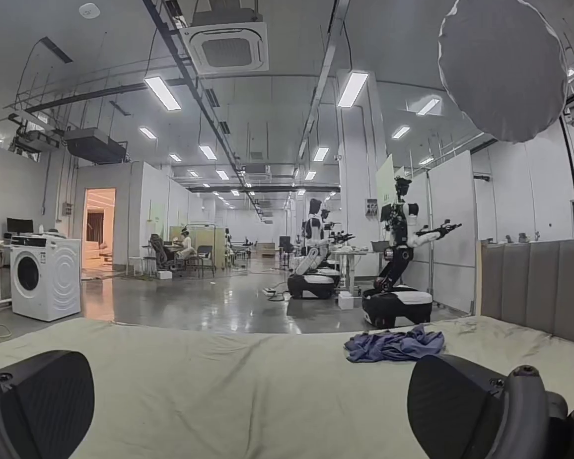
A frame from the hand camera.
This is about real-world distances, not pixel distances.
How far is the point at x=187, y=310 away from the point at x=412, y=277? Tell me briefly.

Best guess: 336 cm.

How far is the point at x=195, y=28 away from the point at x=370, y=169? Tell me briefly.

Best guess: 509 cm.

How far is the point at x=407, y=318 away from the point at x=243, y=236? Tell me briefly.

Best guess: 605 cm.

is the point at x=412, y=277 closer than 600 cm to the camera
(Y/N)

Y

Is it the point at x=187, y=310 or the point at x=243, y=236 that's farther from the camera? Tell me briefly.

Probably the point at x=243, y=236.

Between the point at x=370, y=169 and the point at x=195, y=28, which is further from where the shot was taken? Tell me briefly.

the point at x=370, y=169

